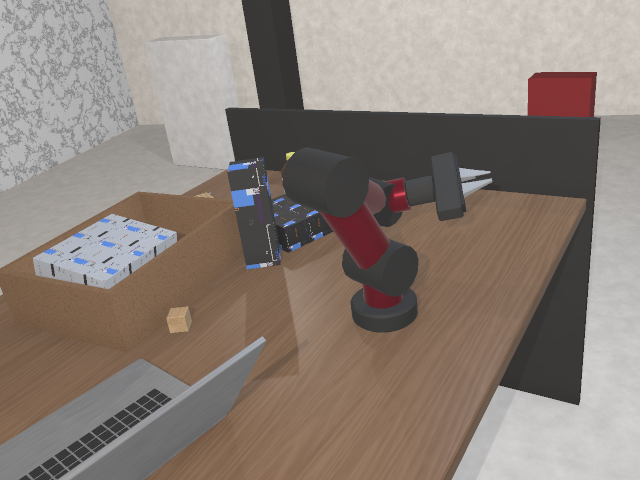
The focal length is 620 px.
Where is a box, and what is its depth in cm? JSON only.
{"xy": [254, 212], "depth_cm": 125.5}
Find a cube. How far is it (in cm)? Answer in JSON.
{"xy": [179, 319], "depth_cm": 111.1}
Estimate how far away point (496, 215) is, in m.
1.394
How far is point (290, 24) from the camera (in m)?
4.317
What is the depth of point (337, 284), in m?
1.207
